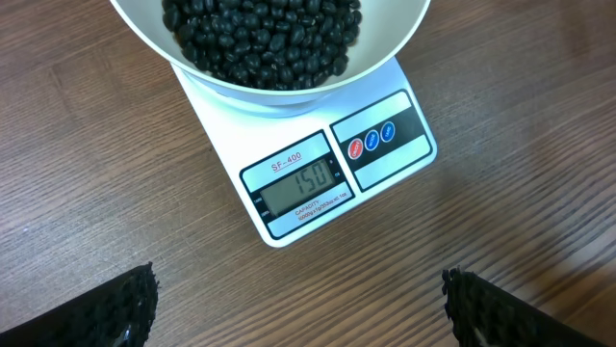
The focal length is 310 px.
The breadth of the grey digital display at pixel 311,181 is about 19 millimeters.
